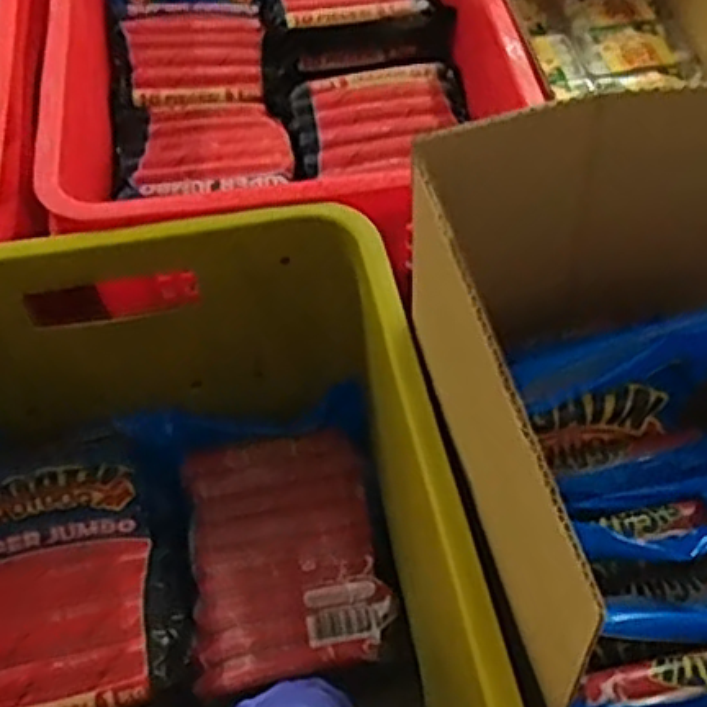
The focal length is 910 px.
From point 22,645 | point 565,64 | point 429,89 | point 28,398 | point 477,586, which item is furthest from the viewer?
point 565,64

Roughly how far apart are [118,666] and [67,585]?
69mm

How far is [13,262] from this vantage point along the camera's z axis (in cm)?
60.2

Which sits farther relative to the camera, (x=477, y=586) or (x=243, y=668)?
(x=243, y=668)

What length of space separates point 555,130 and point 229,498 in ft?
1.227

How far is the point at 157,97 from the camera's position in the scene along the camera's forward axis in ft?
2.706

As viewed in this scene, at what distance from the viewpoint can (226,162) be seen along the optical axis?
0.753 m

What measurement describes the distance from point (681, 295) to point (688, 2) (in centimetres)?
50.7

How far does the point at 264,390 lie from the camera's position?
728 millimetres

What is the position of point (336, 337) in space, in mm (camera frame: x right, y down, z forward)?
(-13, -12, 719)

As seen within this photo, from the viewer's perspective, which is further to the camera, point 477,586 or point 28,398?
point 28,398

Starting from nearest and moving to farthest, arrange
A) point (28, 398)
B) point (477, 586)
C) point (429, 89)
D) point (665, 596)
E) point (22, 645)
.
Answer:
1. point (477, 586)
2. point (665, 596)
3. point (22, 645)
4. point (28, 398)
5. point (429, 89)

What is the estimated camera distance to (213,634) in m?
0.627

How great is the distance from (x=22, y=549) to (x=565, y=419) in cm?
37.7

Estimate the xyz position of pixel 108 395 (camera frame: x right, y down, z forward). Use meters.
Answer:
(-0.182, 0.032, 0.689)

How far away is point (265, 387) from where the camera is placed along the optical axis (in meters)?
0.728

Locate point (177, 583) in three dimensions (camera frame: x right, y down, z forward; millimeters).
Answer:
(-124, 163, 642)

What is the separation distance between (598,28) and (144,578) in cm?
73.0

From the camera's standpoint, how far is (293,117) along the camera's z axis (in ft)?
2.594

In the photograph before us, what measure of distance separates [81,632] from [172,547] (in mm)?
91

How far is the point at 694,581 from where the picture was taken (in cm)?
47.6

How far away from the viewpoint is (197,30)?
0.873 metres

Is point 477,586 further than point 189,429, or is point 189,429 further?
point 189,429
